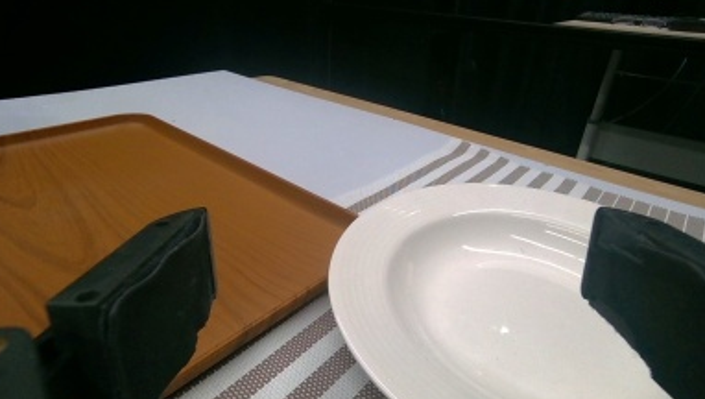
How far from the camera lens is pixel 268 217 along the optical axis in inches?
11.94

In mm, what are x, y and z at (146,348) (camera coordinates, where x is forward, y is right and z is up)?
(66, -34, -24)

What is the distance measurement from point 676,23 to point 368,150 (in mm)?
1169

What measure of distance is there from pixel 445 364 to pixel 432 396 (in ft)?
0.099

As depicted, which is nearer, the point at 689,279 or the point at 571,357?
the point at 689,279

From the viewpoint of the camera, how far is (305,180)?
0.366 m

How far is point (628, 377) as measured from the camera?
0.176m

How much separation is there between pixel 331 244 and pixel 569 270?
0.150 metres

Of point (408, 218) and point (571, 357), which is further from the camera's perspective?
point (408, 218)

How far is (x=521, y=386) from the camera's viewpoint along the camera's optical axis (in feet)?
0.569

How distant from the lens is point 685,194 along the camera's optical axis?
0.389 m

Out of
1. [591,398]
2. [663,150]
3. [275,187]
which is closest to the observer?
[591,398]

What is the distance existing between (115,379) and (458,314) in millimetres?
182

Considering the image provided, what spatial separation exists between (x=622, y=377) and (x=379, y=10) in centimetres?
128.6

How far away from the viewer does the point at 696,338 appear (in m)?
0.063

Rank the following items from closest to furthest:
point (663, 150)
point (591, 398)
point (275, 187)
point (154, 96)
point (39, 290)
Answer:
point (591, 398), point (39, 290), point (275, 187), point (154, 96), point (663, 150)

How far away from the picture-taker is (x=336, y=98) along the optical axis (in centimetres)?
66.4

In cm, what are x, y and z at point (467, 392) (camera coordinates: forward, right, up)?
(15.2, 4.4, -7.4)

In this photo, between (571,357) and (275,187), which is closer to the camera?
(571,357)

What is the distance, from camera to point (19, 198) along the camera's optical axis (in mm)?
314

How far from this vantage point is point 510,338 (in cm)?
19.8

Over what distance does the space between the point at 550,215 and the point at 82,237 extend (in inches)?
12.38

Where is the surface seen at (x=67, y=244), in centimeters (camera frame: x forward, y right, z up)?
(26.4, -18.6, -2.9)
